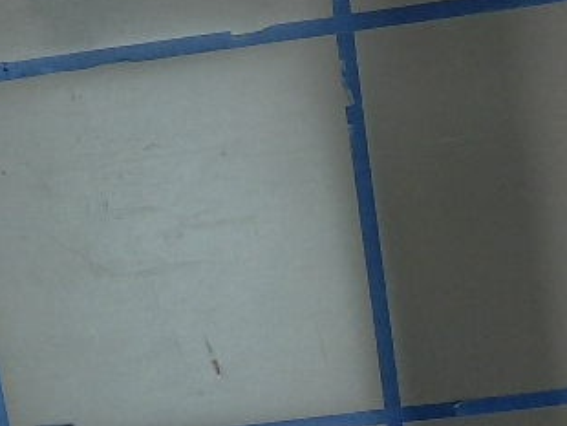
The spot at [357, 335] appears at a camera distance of 51.7 centimeters.
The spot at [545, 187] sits 49.1 centimeters from the camera.
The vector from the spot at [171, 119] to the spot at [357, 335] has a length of 17.0 centimeters.
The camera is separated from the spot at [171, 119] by 48.6 centimeters.
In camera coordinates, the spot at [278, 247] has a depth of 50.4 centimeters.
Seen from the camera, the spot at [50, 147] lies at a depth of 49.1 centimeters.
